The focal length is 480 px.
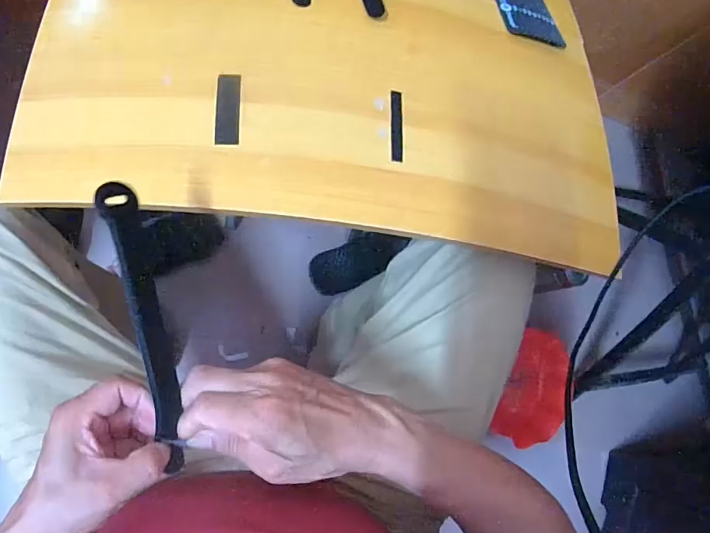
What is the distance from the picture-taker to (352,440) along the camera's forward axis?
0.967 ft

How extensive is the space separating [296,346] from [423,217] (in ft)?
1.733

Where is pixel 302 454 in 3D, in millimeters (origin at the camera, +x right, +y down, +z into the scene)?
(-29, 114, 276)

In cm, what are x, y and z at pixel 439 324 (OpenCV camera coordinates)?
(8.0, 5.1, 44.3)

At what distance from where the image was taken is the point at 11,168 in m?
0.318

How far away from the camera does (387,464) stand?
30.6 centimetres

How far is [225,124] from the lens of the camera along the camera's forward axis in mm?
374

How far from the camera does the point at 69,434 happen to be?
24.0cm

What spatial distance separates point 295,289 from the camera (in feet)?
2.904

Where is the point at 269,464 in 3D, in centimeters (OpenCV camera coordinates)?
(-5.0, 12.3, 27.7)

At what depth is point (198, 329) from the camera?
81.0 centimetres

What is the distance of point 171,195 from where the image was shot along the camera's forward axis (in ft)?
1.144

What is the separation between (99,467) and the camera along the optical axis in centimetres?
24.1

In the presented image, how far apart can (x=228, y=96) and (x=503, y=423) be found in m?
0.865
